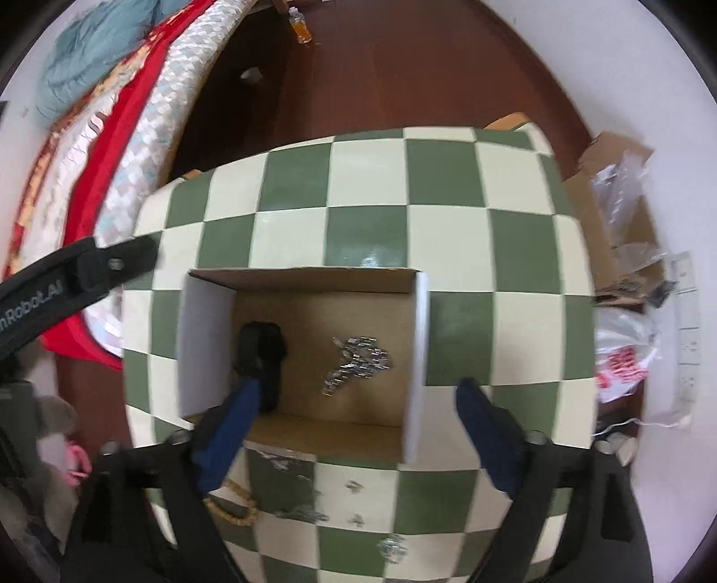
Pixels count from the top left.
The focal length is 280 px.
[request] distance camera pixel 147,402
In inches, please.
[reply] Roughly 10.0 in from the viewpoint.
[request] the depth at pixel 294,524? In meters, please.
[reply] Approximately 0.212 m.
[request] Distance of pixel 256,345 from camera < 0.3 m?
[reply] yes
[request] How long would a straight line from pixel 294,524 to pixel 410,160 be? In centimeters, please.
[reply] Estimated: 37.9 cm.
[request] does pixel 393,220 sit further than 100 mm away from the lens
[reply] yes
